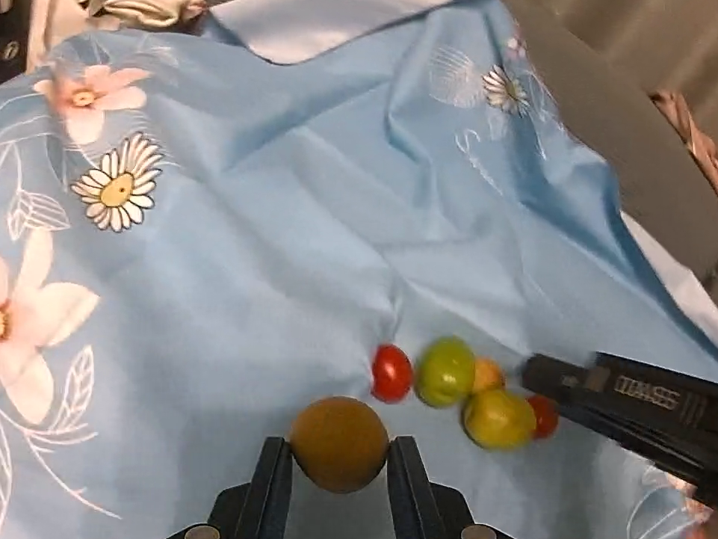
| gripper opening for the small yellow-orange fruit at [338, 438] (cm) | 2.4 |
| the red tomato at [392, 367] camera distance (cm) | 23.3 |
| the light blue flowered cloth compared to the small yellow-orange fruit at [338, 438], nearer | small yellow-orange fruit |
